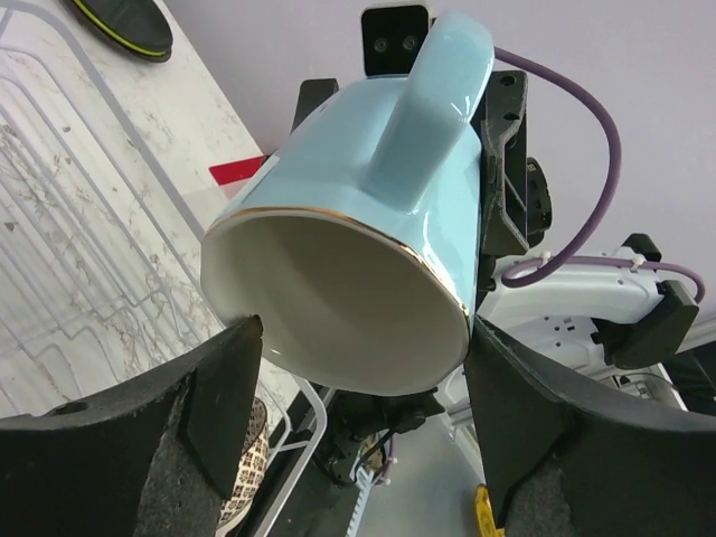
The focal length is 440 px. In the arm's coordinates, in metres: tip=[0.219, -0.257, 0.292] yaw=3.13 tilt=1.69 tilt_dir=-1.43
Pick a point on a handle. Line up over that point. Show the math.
Handle: pixel (420, 123)
Spot straight below the gripper: (359, 324)
Offset right in the picture ~ -0.050 m, ignoring height (the point only appears right of the landing spot because of the viewpoint)
Offset up in the picture ~ -0.013 m, ignoring height (the point only appears above the landing spot because of the viewpoint)
Picture right, in the arm's axes = (cos(yaw), sin(yaw)) = (cos(3.13), sin(3.13)) = (-1.000, 0.012)
Picture up, in the arm's axes = (-sin(yaw), cos(yaw)) = (-0.012, -1.000)
Move = offset right * picture right + offset up * picture up = -0.050 * (-1.000, 0.012) + (-0.013) * (-0.012, -1.000) = (0.050, 0.012) m
New position = tip + move = (0.219, -0.257) + (0.050, 0.012) = (0.269, -0.245) m
Length of the move = sqrt(0.050**2 + 0.012**2) = 0.051 m
Lined up before the move (within 0.02 m)? 0.051 >= 0.02, so no
